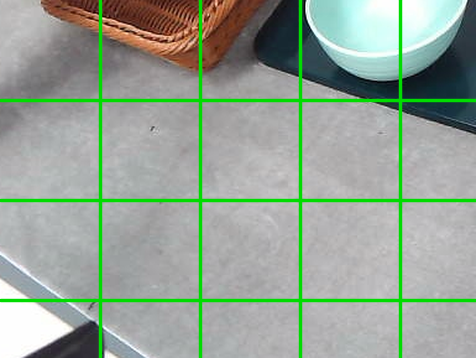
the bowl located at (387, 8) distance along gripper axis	0.391 meters
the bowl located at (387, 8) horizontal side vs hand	right
